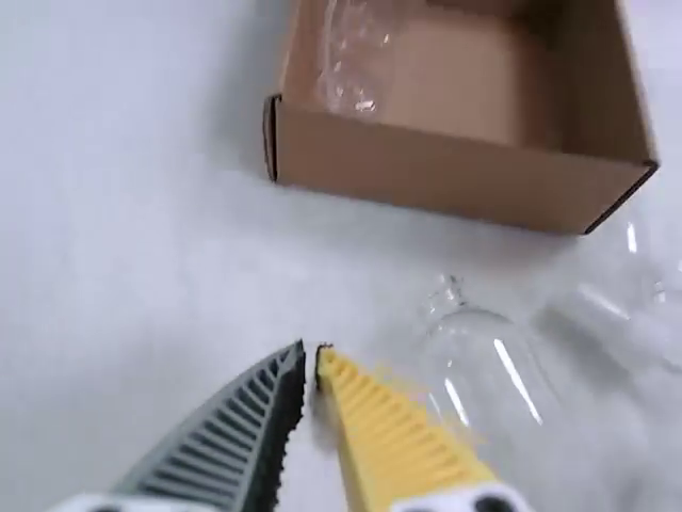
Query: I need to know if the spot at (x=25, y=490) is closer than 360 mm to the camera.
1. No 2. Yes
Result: 2
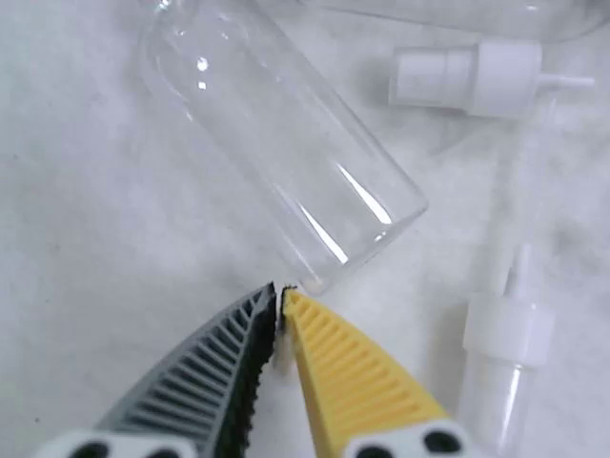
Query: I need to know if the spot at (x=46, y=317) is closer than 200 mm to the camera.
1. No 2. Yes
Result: 2
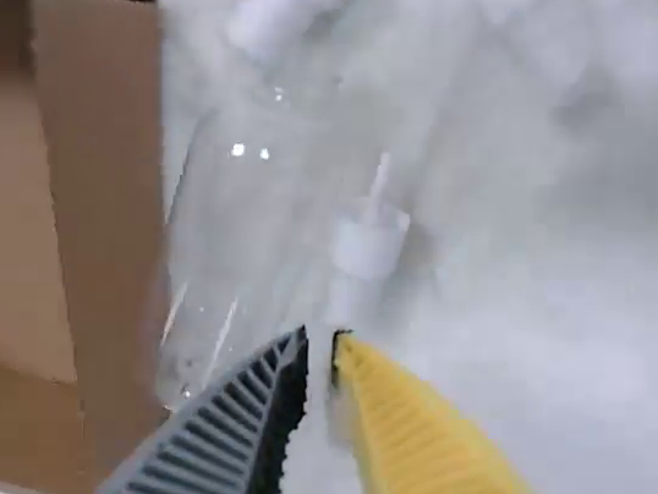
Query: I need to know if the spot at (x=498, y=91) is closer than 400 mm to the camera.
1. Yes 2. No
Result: 1
